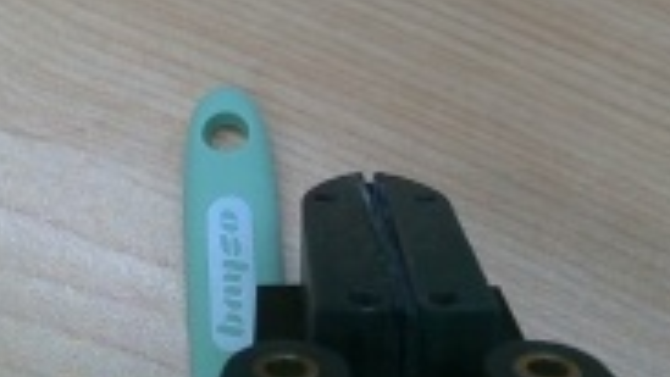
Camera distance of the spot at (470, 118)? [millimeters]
about 143 millimeters
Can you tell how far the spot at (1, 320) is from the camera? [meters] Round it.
about 0.13 meters
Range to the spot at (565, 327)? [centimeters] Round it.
about 13 centimeters
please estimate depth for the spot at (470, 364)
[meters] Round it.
about 0.08 meters
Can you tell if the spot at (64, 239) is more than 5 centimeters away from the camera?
yes
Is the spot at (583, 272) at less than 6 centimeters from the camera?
no
